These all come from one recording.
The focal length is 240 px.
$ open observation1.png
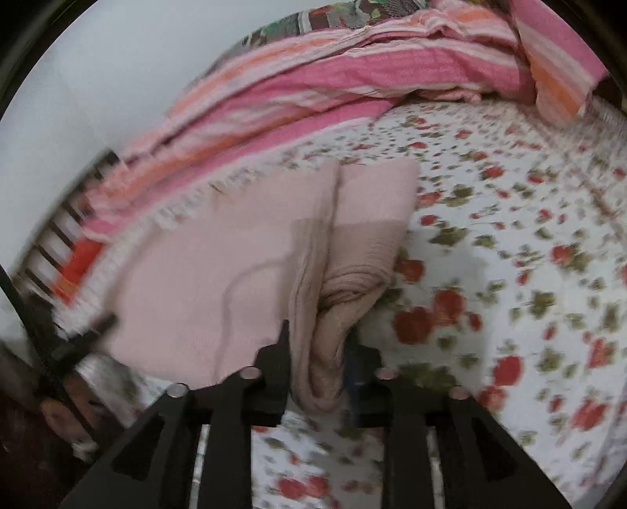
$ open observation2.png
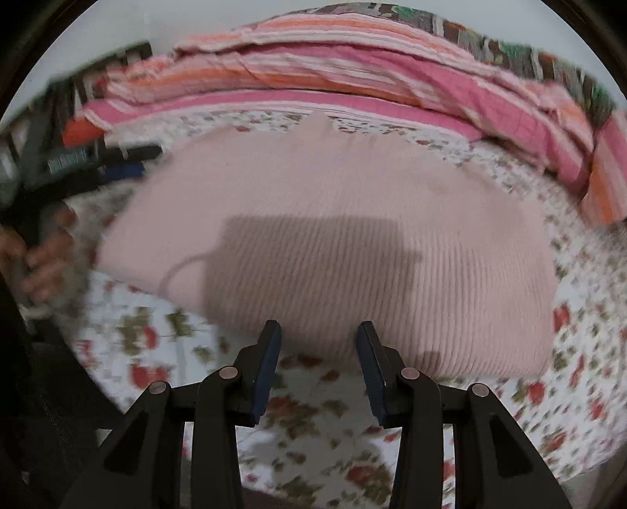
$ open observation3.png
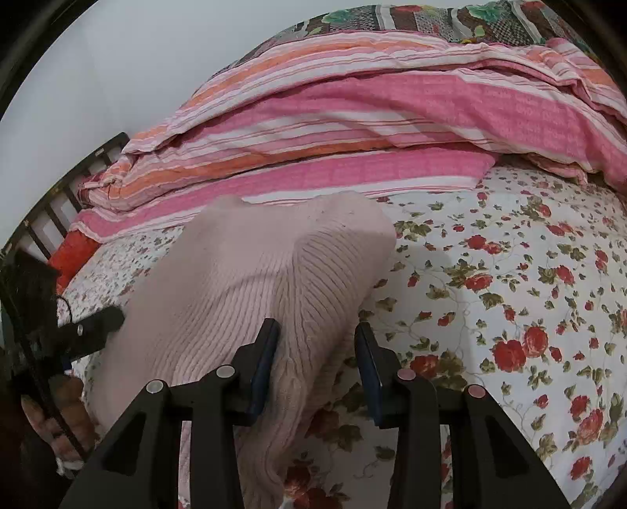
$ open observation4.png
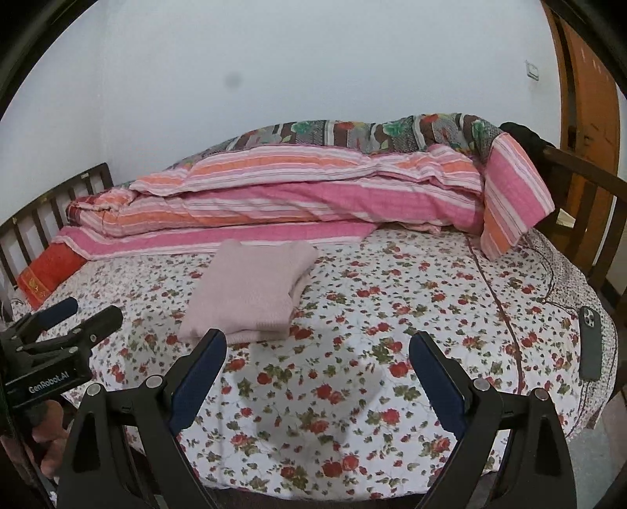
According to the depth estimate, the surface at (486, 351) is 10.3 inches from the camera.
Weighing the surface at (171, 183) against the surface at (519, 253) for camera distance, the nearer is the surface at (519, 253).
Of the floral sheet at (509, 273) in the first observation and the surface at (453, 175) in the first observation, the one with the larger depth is the surface at (453, 175) in the first observation.
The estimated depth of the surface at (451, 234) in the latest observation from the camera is 23.2 inches.
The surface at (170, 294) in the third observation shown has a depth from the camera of 6.8 inches.
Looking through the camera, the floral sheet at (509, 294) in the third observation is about 5.1 inches away.
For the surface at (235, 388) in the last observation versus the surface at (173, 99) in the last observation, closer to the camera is the surface at (235, 388) in the last observation.
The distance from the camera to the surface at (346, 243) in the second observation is 5.9 inches.
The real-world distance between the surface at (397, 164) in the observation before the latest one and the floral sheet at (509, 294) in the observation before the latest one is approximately 8.1 inches.
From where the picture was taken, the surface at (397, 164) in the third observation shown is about 10.6 inches away.
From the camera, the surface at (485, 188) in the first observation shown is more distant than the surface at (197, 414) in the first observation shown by 3.8 inches.
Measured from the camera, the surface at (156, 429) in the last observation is 1.8 inches away.
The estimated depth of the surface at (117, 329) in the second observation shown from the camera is 5.6 inches.
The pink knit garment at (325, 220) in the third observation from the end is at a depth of 6.4 inches.
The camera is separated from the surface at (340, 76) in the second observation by 14.5 inches.
